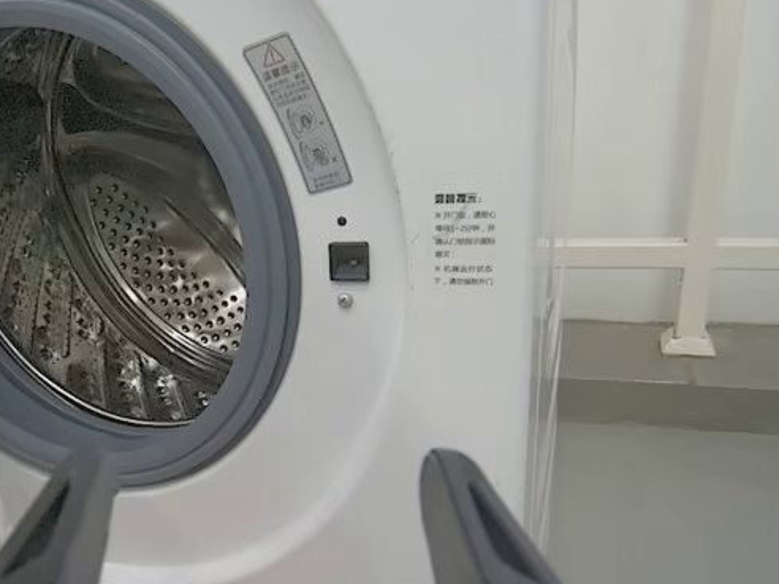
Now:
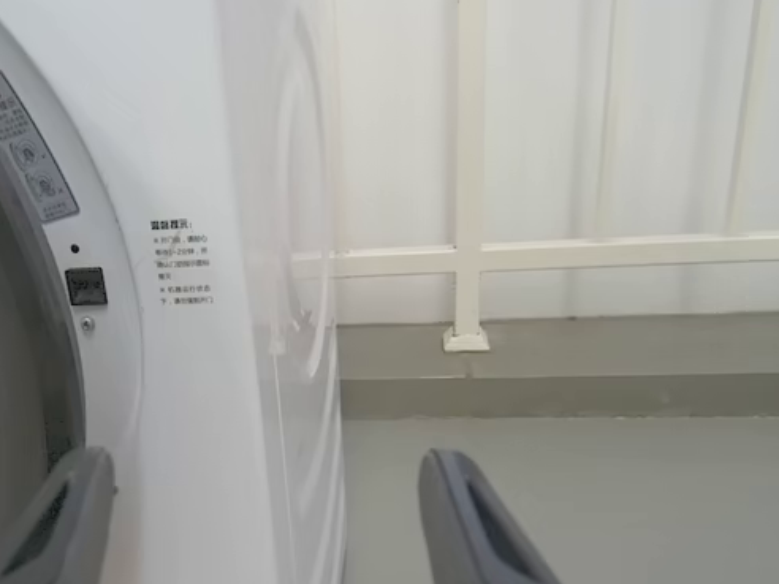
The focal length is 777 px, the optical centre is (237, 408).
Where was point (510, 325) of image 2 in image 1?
[739, 330]
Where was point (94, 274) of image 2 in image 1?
[359, 249]
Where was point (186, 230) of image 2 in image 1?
[473, 205]
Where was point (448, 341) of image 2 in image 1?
[668, 343]
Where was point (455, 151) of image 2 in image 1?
[694, 135]
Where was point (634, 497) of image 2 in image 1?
out of view
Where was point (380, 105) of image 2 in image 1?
[611, 83]
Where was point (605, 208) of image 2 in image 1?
out of view
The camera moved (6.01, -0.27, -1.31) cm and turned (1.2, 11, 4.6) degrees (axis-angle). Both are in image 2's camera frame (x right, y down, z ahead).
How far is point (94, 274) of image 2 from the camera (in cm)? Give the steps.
In image 1: (359, 249)
Lens distortion: small
With the camera's turn undone = (359, 249) rotated by (-1.2, -11, -4.6) degrees = (197, 264)
Shift in x = 197 - 94 = 103 px
Pixels from centre = 197 - 237 = -40 px
Depth = (focal length * move right - pixels from centre * move ahead) / shift = (777 * 6.01 - (-40) * (-1.31)) / 103 = (4669.77 - 52.4) / 103 = 4617.37 / 103 = 44.8 cm
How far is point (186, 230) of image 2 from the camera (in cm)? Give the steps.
In image 1: (473, 205)
Lens distortion: small
With the camera's turn undone = (473, 205) rotated by (-1.2, -11, -4.6) degrees = (301, 218)
Shift in x = 301 - 186 = 115 px
Pixels from centre = 301 - 237 = 64 px
Depth = (focal length * move right - pixels from centre * move ahead) / shift = (777 * 6.01 - 64 * (-1.31)) / 115 = (4669.77 - (-83.84)) / 115 = 4753.61 / 115 = 41.3 cm
